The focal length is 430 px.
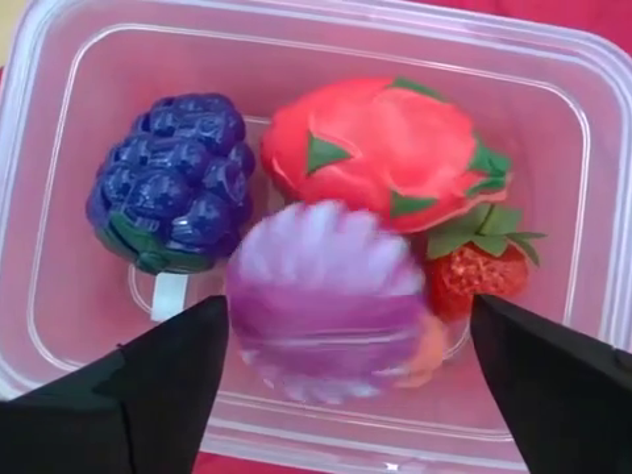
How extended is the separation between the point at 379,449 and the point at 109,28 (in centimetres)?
14.0

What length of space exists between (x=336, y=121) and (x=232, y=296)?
0.055 m

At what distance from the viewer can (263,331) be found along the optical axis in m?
0.105

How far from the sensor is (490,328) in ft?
0.312

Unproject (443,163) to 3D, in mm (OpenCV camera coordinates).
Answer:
(34, -20, 115)

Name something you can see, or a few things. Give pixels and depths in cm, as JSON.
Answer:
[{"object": "strawberry", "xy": [483, 263], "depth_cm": 12.8}]

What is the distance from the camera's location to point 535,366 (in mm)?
80

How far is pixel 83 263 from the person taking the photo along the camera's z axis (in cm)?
13.9

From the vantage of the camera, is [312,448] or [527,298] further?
[527,298]

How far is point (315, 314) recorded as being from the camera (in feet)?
0.336

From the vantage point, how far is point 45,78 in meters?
0.117

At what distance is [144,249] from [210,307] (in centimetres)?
3.7

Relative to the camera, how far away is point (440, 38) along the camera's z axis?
0.383 ft

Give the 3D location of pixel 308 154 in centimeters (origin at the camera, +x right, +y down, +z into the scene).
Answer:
(-0.2, -2.2, 11.7)

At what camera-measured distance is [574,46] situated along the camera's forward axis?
4.46 inches

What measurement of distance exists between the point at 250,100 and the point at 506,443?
13.4 cm

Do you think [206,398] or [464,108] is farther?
[464,108]

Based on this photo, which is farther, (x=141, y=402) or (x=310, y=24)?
(x=310, y=24)
